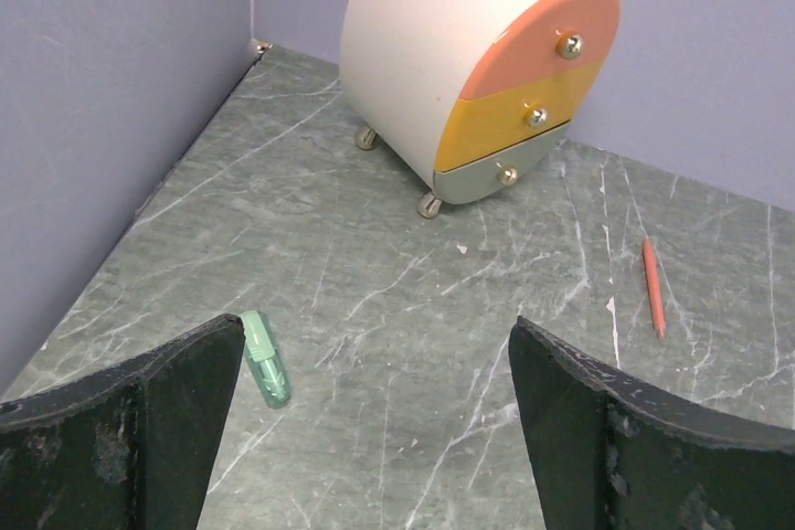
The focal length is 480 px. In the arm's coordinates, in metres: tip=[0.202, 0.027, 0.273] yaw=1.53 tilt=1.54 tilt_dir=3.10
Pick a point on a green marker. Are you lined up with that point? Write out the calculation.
Green marker: at (265, 359)
Spot straight below the gripper: (307, 501)
Gap right in the picture ≈ -0.048 m
Gap up in the picture ≈ 0.104 m
Picture right, in the arm's axes = (cos(yaw), sin(yaw)) = (cos(1.53), sin(1.53)) = (0.041, 0.999)
Picture up, in the arm's axes = (-sin(yaw), cos(yaw)) = (-0.999, 0.041)
Move = gap right × picture right + gap up × picture up = -0.048 × (0.041, 0.999) + 0.104 × (-0.999, 0.041) = (-0.106, -0.044) m
Goal = tip + move = (0.202, 0.027) + (-0.106, -0.044) = (0.096, -0.017) m
Length of the move = √((-0.106)² + (-0.044)²) = 0.115 m
Lined up (within 0.02 m)? 0.115 ≥ 0.02, so no
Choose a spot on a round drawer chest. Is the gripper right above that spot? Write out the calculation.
Round drawer chest: at (457, 88)
Spot straight below the gripper: (307, 501)
Gap right in the picture ≈ 0.073 m
Gap up in the picture ≈ 0.277 m
Picture right, in the arm's axes = (cos(yaw), sin(yaw)) = (cos(1.53), sin(1.53)) = (0.041, 0.999)
Picture up, in the arm's axes = (-sin(yaw), cos(yaw)) = (-0.999, 0.041)
Move = gap right × picture right + gap up × picture up = 0.073 × (0.041, 0.999) + 0.277 × (-0.999, 0.041) = (-0.274, 0.084) m
Goal = tip + move = (0.202, 0.027) + (-0.274, 0.084) = (-0.072, 0.111) m
Length of the move = √((-0.274)² + 0.084²) = 0.287 m
Lined up (within 0.02 m)? 0.287 ≥ 0.02, so no
